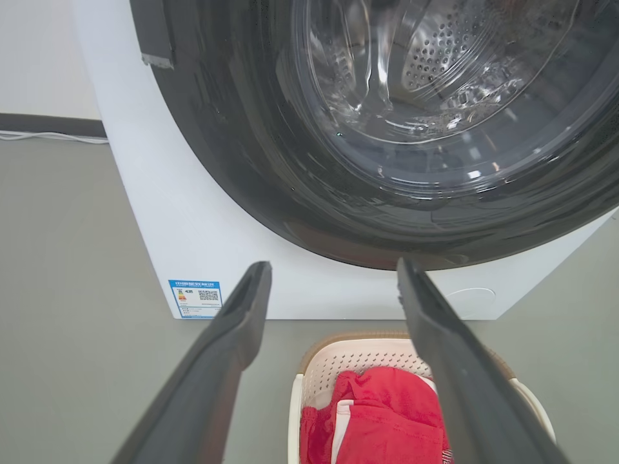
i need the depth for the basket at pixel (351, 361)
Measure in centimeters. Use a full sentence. The basket at pixel (351, 361) is at a depth of 46.8 centimeters.
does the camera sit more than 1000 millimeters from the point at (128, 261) Nope.
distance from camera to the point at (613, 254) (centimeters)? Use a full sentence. The depth of the point at (613, 254) is 77.0 centimeters.
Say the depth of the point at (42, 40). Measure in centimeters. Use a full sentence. The camera is separated from the point at (42, 40) by 77.6 centimeters.
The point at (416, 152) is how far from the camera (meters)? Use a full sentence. The camera sees the point at (416, 152) at a depth of 0.344 meters.
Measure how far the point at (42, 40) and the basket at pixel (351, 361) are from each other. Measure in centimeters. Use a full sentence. The point at (42, 40) and the basket at pixel (351, 361) sit about 101.1 centimeters from each other.
